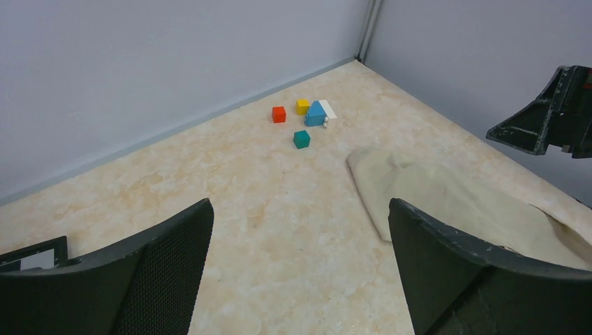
What's the distance from my viewpoint to the point at (514, 107)? No need to be exact. -> 67 cm
is the point at (544, 246) nearer to camera compared to the point at (520, 190)
True or false? -> true
Give an estimate of the distance between the point at (331, 301) and the point at (514, 107). No need to be exact. -> 60 cm
Seen from the camera, which is farther off, the point at (496, 294) or the point at (331, 301)? -> the point at (331, 301)
How far do you reckon the point at (496, 294) is from the point at (320, 149)? No need to be exact. -> 56 cm
Report the point-to-point distance between the point at (518, 219) and the point at (520, 190). No need to be exact. -> 8 cm
distance camera the point at (518, 219)
No need to be exact. -> 56 cm
